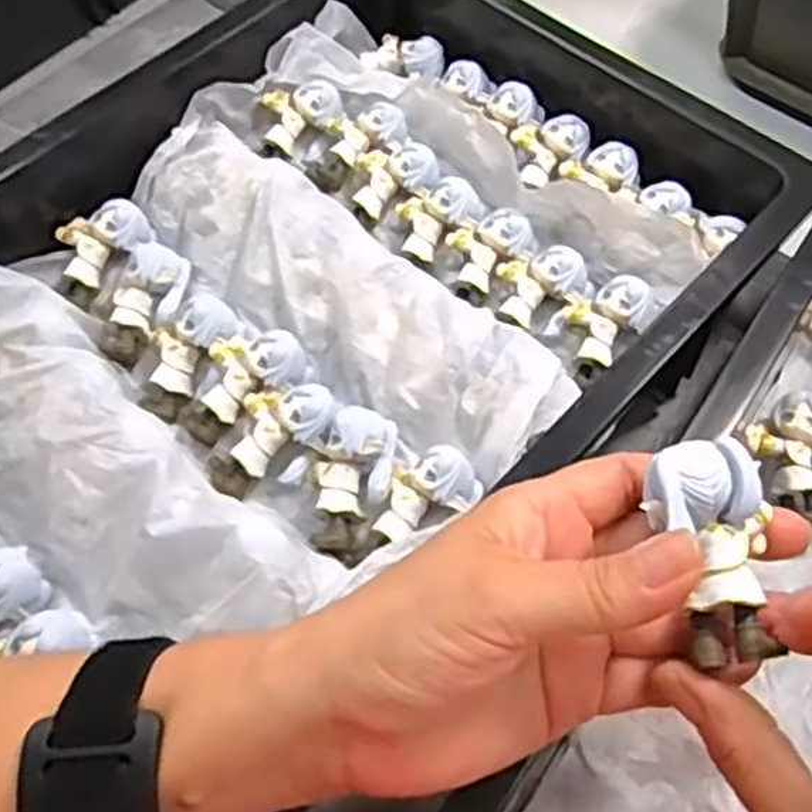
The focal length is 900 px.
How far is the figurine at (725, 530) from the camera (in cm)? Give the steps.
Endpoints: (687, 441), (751, 664)
Real size ≈ 6.4 cm
Apparent size = √((751 − 687)² + (664 − 441)²) = 232 px
Depth = focal length × real size / apparent size = 900 × 6.4 / 232 = 24.8 cm
